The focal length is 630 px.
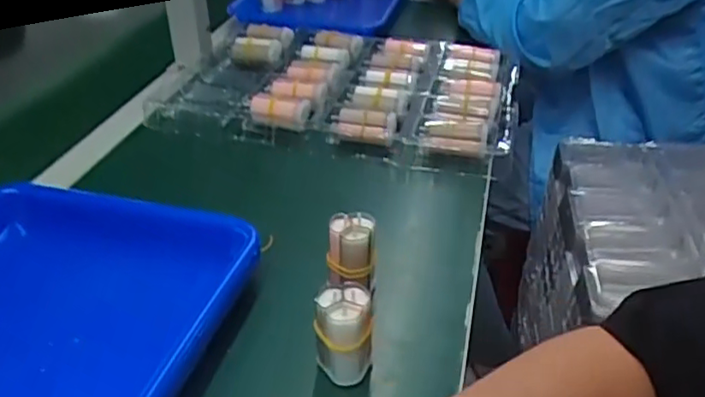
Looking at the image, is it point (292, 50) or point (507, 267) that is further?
point (507, 267)

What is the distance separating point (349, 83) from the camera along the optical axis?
77.8 centimetres

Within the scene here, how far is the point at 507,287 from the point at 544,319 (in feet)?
1.710

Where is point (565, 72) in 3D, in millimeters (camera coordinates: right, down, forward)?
(299, -178, 889)

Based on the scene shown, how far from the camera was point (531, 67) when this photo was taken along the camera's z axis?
85.3 centimetres

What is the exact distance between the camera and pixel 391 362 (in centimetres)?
45.2

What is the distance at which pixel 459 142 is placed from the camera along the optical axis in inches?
26.01

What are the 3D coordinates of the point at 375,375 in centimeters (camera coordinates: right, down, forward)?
(1.6, 12.3, 44.1)

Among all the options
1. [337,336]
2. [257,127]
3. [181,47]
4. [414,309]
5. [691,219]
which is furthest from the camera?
[181,47]

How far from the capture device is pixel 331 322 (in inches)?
15.82

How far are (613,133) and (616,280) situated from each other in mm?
465

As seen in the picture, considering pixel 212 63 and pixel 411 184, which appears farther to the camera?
pixel 212 63

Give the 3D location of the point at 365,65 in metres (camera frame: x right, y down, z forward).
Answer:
(0.018, -0.176, 0.837)

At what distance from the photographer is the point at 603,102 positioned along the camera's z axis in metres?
0.907

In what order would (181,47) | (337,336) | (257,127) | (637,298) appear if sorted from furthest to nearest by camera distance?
(181,47) > (257,127) > (337,336) > (637,298)

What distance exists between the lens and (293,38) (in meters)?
0.910

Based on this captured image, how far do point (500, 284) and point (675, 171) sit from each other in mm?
502

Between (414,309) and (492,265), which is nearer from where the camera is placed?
(414,309)

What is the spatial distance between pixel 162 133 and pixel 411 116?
0.288 meters

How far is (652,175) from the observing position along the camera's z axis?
2.208 feet

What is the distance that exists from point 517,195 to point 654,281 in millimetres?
510

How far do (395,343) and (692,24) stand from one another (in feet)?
2.226

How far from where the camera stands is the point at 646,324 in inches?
11.69
